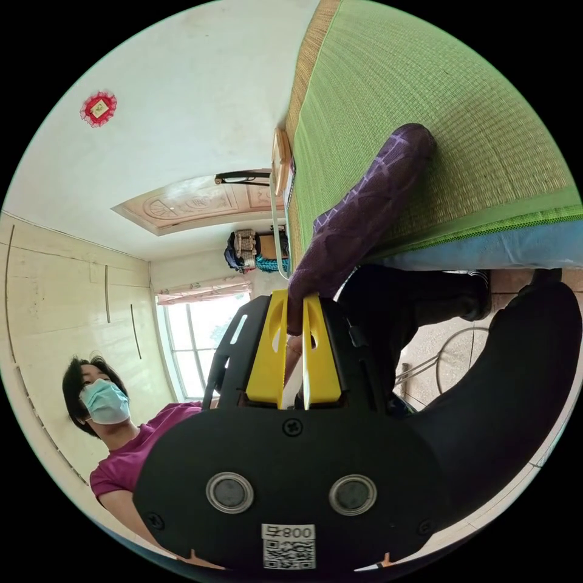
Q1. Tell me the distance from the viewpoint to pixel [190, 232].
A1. Around 354.5 centimetres.

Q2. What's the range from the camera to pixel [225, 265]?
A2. Approximately 506.4 centimetres.

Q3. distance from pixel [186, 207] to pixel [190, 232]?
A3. That's roughly 96.3 centimetres.

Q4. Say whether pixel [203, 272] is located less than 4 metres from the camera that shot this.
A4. No

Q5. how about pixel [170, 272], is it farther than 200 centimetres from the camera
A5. Yes

